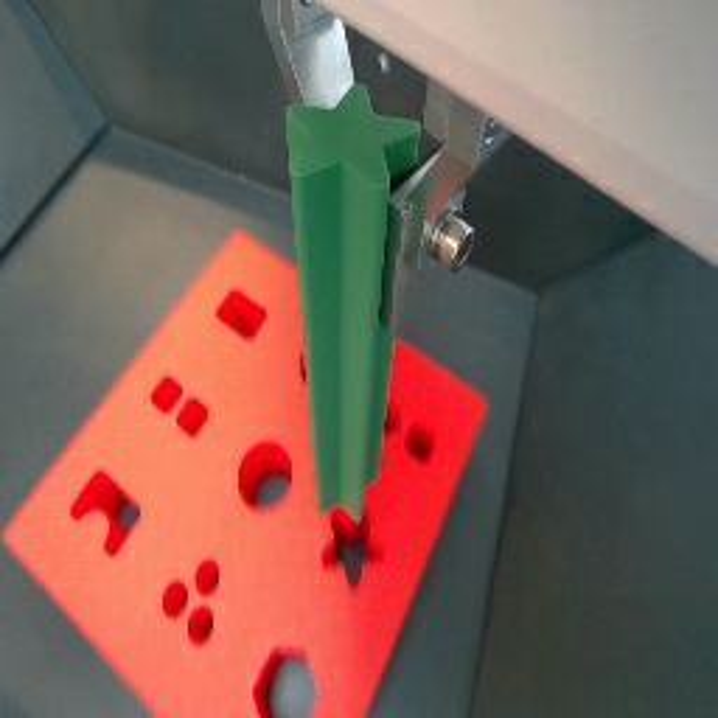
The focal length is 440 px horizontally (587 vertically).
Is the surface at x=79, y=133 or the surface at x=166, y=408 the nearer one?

the surface at x=166, y=408

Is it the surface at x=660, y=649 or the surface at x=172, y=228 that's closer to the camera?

the surface at x=660, y=649

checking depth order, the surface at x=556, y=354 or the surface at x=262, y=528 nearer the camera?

the surface at x=262, y=528

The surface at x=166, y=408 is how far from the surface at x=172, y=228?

6.8 in

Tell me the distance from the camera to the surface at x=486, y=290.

16.1 in

